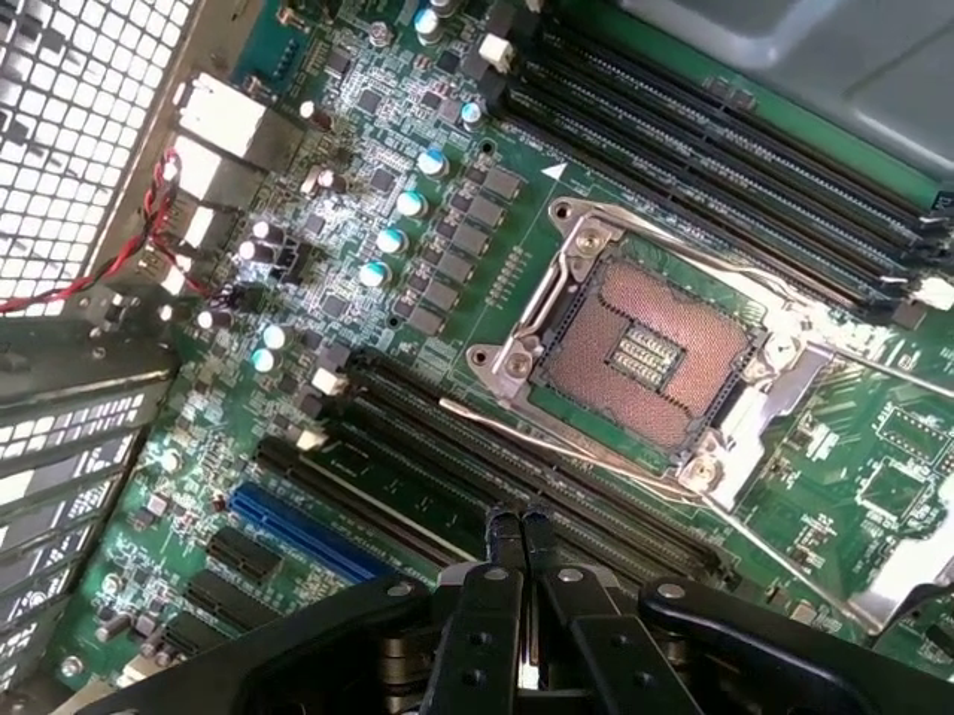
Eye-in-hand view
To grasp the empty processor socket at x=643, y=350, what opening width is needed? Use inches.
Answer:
About 2.3 inches
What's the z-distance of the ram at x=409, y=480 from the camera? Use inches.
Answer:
About 7.9 inches
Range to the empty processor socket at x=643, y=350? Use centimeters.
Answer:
About 19.4 centimeters
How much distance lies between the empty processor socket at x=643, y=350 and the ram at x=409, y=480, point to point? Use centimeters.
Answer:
About 9.0 centimeters
